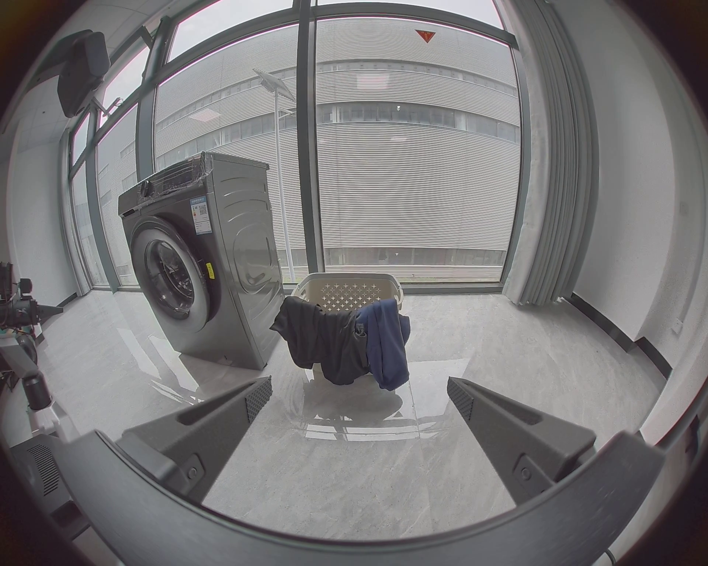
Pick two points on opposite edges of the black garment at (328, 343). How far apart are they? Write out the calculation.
Real size ~ 28.5 cm
Opposite edges: (276, 331), (366, 352)
Size in pixels = sqrt((366 - 276)**2 + (352 - 331)**2) = 92 px
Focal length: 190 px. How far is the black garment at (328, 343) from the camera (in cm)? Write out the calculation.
Distance from the camera = focal length * real size / size in pixels = 190 * 28.5 / 92 = 58.9 cm
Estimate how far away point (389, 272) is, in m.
1.364
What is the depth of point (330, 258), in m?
1.333
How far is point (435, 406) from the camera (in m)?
0.580
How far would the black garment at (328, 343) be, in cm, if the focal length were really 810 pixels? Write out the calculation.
Distance from the camera = focal length * real size / size in pixels = 810 * 28.5 / 92 = 250.9 cm
